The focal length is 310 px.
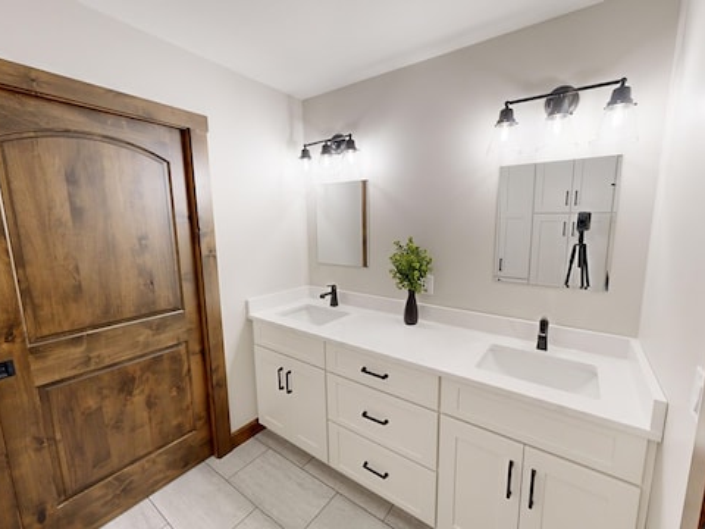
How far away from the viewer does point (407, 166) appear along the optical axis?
1867 mm

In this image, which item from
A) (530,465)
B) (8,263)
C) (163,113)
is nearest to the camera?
(530,465)

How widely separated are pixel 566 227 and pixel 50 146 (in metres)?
2.31

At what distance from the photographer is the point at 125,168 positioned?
1.62 m

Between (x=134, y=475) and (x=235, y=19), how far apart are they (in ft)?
7.67

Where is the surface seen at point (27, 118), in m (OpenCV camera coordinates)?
(-1.28, -0.58, 1.36)

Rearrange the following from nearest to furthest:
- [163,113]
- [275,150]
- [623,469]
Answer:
1. [623,469]
2. [163,113]
3. [275,150]

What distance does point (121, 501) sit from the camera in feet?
5.56

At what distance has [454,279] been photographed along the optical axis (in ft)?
5.76

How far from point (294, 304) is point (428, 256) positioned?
1.08m

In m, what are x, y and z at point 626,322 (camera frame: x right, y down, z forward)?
(1.24, 0.26, 1.26)

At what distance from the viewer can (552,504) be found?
1043 mm

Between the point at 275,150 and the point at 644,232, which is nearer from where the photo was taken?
the point at 644,232

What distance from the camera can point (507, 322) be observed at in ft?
5.13

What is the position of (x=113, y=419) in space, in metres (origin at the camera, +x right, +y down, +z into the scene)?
(-1.19, 0.78, 1.67)

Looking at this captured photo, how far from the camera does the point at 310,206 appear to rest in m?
2.42

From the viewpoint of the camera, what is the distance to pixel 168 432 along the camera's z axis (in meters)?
1.86

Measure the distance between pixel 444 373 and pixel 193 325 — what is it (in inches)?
58.3

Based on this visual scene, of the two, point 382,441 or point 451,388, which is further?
point 382,441

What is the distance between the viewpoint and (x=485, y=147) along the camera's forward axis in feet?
5.13

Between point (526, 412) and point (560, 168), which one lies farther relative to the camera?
point (560, 168)

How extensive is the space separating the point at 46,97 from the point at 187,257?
0.86 meters

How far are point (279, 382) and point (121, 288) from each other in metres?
1.00
